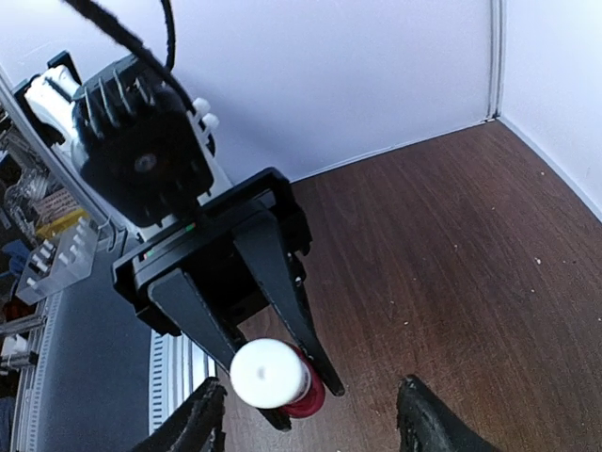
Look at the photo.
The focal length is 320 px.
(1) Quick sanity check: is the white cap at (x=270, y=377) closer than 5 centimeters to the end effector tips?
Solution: yes
